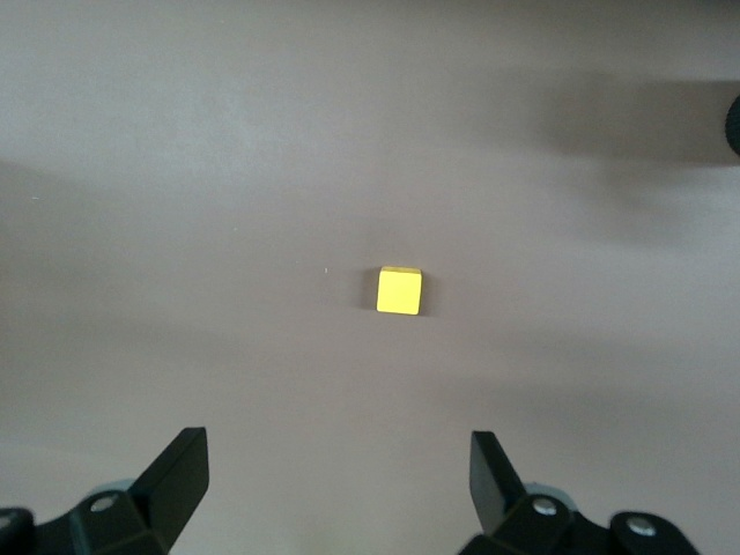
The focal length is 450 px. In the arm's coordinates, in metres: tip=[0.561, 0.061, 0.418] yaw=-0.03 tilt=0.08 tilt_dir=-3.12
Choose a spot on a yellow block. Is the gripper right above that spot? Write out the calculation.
Yellow block: pixel (399, 283)
Going straight down, the gripper lands at: (386, 291)
Gap right in the image ≈ 0.015 m
Gap up in the image ≈ 0.009 m
Image right, in the arm's axes = (cos(yaw), sin(yaw)) = (cos(-0.03), sin(-0.03)) = (1.000, -0.030)
Image up, in the arm's axes = (-sin(yaw), cos(yaw)) = (0.030, 1.000)
Move = gap right × image right + gap up × image up = 0.015 × (1.000, -0.030) + 0.009 × (0.030, 1.000) = (0.015, 0.009) m
Goal = tip + move = (0.561, 0.061) + (0.015, 0.009) = (0.576, 0.070) m
Length of the move = √(0.015² + 0.009²) = 0.017 m
Lined up (within 0.02 m)? 0.017 < 0.02, so yes
